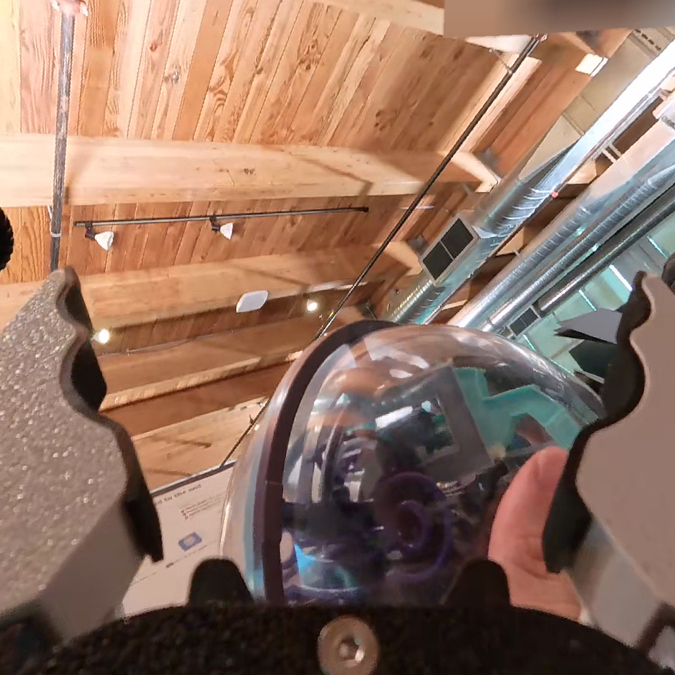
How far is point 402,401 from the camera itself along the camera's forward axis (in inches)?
6.95

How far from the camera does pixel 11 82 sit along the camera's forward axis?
7.628ft

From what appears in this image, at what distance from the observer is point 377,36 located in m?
3.004

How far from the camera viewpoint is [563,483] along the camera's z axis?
7.3cm

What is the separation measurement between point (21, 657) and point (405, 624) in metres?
0.040

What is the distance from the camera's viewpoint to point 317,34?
9.208 feet

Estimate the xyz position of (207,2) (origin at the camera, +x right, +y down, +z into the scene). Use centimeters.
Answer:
(-62.8, -165.0, 238.6)

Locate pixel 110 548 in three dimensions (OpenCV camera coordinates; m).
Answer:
(-0.029, 0.027, 0.068)

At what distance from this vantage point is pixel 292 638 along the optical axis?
0.053 metres

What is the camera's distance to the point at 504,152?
180.53 inches

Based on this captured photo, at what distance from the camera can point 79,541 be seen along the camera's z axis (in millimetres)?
66

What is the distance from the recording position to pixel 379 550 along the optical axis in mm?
153

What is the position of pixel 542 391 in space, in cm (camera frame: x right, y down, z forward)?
(7.6, 1.9, 18.5)
